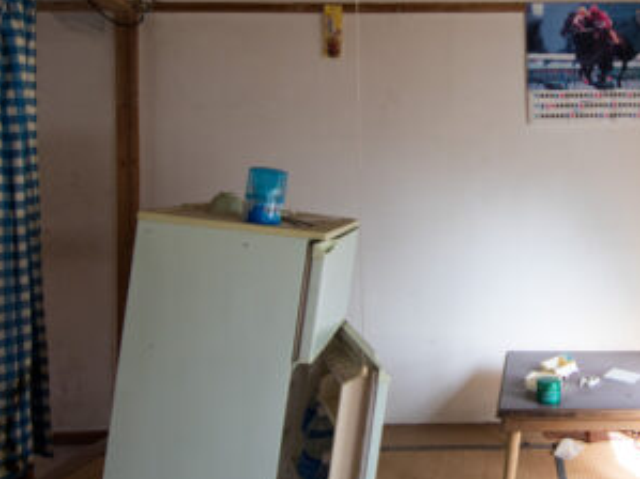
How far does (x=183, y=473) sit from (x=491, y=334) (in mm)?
1800

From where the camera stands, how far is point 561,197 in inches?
128

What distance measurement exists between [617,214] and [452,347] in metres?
1.12

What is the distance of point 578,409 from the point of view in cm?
212

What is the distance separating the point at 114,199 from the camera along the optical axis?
3.81 m

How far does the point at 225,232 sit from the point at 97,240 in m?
1.92

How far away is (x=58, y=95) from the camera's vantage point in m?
3.85

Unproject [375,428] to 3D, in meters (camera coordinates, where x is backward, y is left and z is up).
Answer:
(-2.10, -0.19, -0.60)

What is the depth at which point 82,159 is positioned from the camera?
12.6 feet

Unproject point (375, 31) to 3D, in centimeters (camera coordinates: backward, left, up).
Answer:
(-349, -32, 108)

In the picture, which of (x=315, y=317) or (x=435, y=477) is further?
(x=435, y=477)

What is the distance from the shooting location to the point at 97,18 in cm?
381

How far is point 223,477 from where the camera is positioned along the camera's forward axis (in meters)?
2.10

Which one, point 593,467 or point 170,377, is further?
point 593,467

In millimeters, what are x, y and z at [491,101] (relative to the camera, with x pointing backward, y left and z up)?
(-3343, -899, 720)

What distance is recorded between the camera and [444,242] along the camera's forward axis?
3436mm

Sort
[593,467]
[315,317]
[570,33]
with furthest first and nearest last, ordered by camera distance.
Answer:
[570,33] > [593,467] > [315,317]

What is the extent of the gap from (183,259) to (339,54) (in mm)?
1820

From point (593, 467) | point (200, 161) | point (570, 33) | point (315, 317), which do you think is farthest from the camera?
point (200, 161)

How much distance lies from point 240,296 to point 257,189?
0.35 m

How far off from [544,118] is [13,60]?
2266 millimetres

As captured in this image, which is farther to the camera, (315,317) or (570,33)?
(570,33)

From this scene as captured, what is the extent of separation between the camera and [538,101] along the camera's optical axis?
3.26 meters
